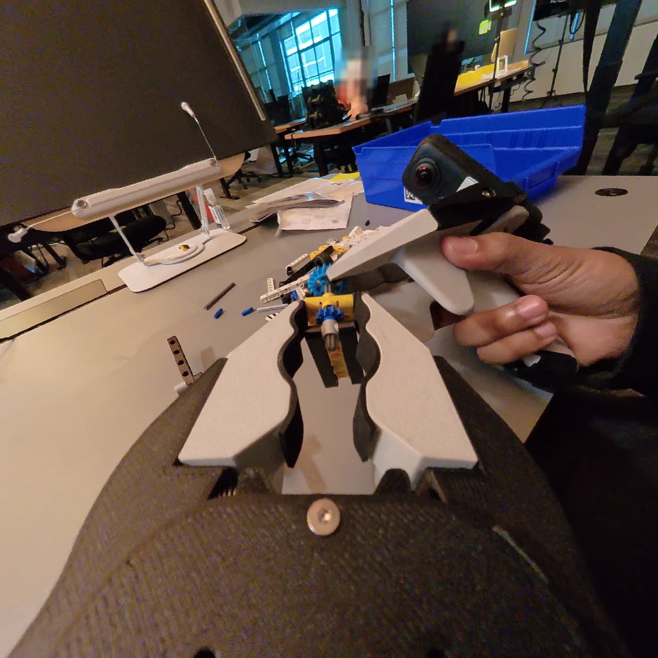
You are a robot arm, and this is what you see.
the light blue gear at (315, 279) ↔ the surface at (638, 547) distance (mm): 196
the white stand at (178, 256)/the black axle at (219, 295) closer to camera: black axle
closest between the light blue gear at (315, 279) and the grey table at (89, 356): light blue gear
nearest to cam (the surface at (157, 70)|the surface at (342, 327)): surface at (342, 327)
more distant of the small dark blue gear at (327, 315) / the surface at (130, 261): surface at (130, 261)
